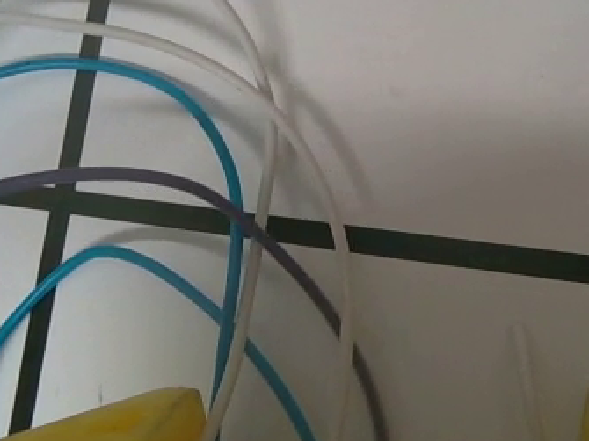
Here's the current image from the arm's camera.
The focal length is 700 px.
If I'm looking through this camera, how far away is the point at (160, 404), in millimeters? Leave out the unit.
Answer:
89
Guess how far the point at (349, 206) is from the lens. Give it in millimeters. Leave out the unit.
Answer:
106
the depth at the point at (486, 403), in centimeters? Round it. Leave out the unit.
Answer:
10
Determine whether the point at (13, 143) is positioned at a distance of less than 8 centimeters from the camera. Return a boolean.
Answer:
false
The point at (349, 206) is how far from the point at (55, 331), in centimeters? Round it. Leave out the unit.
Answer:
5
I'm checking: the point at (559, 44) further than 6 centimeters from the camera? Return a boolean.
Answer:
true
